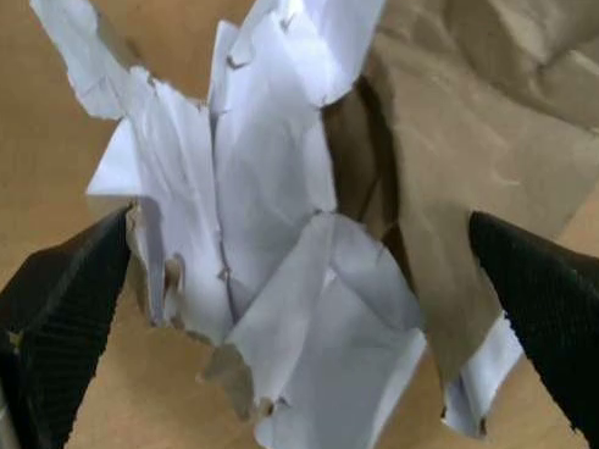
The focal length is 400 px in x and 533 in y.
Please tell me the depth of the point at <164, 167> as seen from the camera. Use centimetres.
Around 11.7 cm.
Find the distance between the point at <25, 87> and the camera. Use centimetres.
Around 17.5 cm.
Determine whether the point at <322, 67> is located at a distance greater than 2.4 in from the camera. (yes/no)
Yes.
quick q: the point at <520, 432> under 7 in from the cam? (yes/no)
Yes.
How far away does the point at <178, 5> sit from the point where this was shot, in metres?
Around 0.186 m.
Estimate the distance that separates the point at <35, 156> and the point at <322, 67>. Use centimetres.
Around 13.3 cm.
